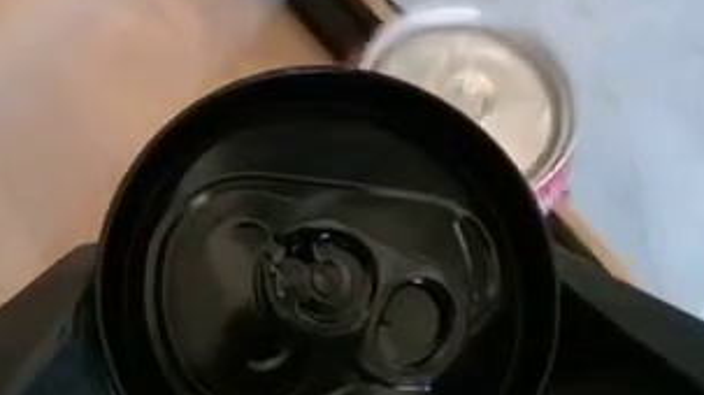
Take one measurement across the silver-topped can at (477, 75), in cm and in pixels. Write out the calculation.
Actual span ≈ 5.4 cm
Endpoints: (401, 16), (571, 149)
Apparent span = √((571 − 401)² + (149 − 16)²) = 216 px
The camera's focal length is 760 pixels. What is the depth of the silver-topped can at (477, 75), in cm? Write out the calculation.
Depth = focal length × actual span / apparent span = 760 × 5.4 / 216 = 19.0 cm
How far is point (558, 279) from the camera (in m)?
0.091
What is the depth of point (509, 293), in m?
0.089
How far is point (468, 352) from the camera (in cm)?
8.7
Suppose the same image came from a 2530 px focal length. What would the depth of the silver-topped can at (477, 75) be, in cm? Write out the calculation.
Depth = focal length × actual span / apparent span = 2530 × 5.4 / 216 = 63.2 cm
